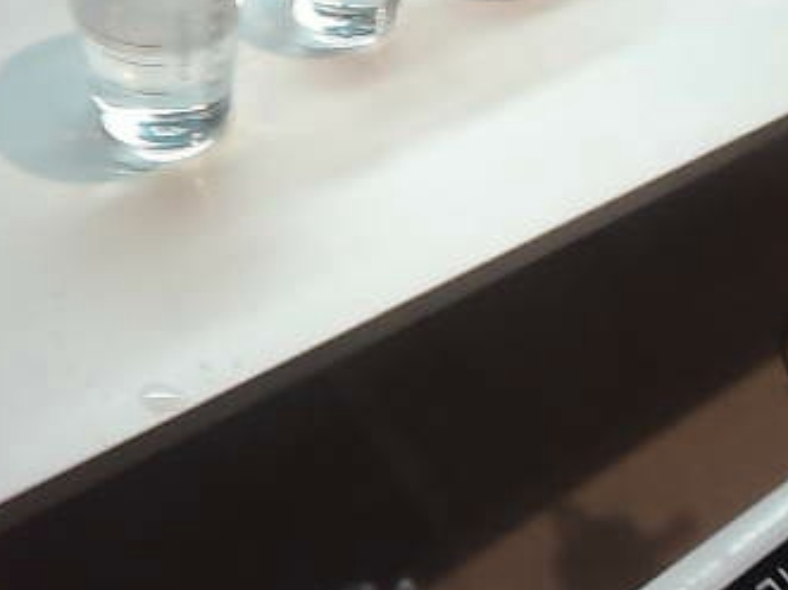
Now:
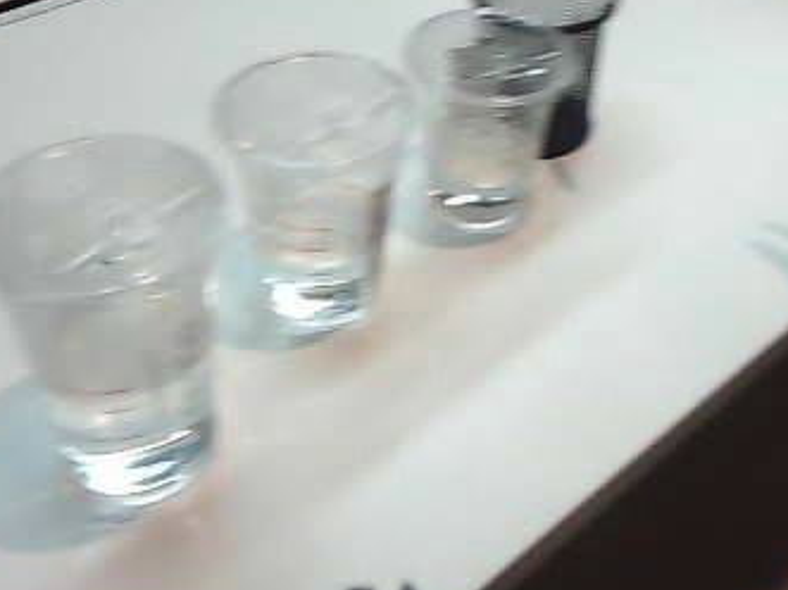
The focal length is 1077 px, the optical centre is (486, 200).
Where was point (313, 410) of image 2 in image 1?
[317, 113]
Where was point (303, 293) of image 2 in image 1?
[322, 10]
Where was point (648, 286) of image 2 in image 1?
[643, 64]
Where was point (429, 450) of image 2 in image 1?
[416, 165]
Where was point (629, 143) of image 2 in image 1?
out of view
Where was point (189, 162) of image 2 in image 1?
out of view
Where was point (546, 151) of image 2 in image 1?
out of view
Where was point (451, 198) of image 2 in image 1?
out of view
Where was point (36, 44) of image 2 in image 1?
out of view
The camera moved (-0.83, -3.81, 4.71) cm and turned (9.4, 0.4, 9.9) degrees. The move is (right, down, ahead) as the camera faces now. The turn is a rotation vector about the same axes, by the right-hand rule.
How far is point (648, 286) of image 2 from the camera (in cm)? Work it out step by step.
Match in image 1: (643, 64)
Lens distortion: small
Without the rotation = (643, 64) rotated by (-9.4, -0.4, -9.9) degrees = (624, 217)
Disparity in y = 217 - 286 = -69 px
Pixels from centre = 217 - 200 = 17 px
Depth = (focal length · move down - pixels from centre · move ahead) / disparity = (1077 · (-3.81) - 17 · 4.71) / (-69) = (-4103.37 - 80.07) / (-69) = -4183.44 / (-69) = 60.6 cm
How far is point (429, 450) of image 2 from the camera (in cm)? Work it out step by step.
Match in image 1: (416, 165)
Lens distortion: small
Without the rotation = (416, 165) rotated by (-9.4, -0.4, -9.9) degrees = (418, 355)
Disparity in y = 355 - 450 = -95 px
Pixels from centre = 355 - 200 = 155 px
Depth = (focal length · move down - pixels from centre · move ahead) / disparity = (1077 · (-3.81) - 155 · 4.71) / (-95) = (-4103.37 - 730.05) / (-95) = -4833.42 / (-95) = 50.9 cm
